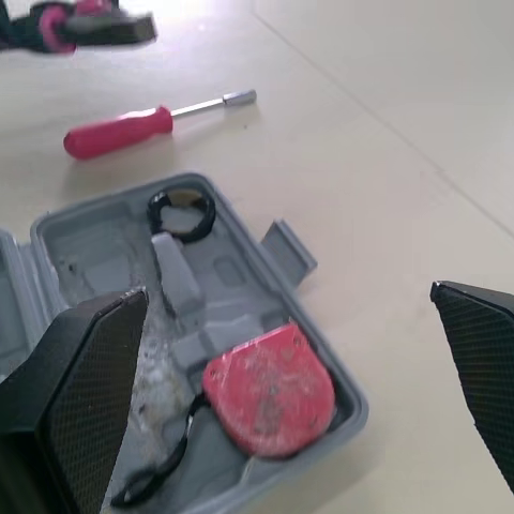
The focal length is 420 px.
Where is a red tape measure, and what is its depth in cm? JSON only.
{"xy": [268, 392], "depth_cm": 20.3}
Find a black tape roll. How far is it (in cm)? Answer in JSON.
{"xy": [181, 211], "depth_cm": 28.9}
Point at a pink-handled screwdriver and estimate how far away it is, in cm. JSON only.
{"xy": [121, 131], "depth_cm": 33.3}
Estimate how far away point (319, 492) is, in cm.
19.5
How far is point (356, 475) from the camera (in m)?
0.200
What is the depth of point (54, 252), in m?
0.263
